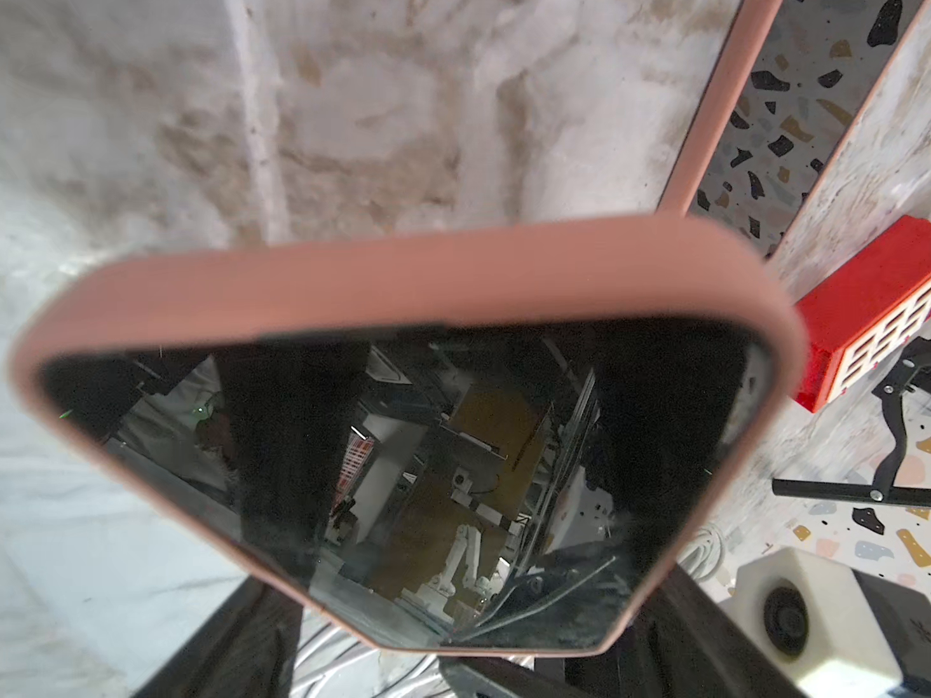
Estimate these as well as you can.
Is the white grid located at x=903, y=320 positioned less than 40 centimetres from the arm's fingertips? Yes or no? yes
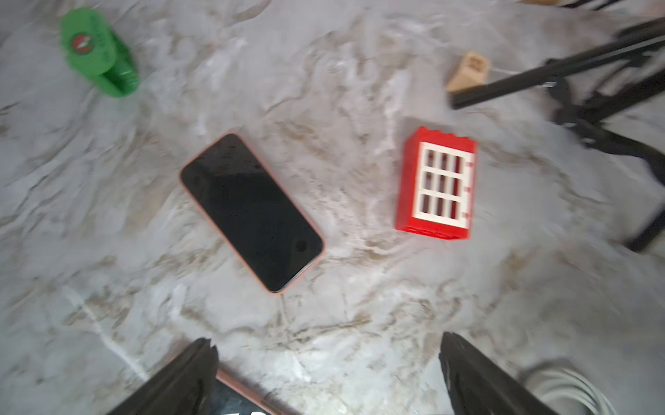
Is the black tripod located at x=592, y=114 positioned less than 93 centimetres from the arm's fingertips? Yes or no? yes
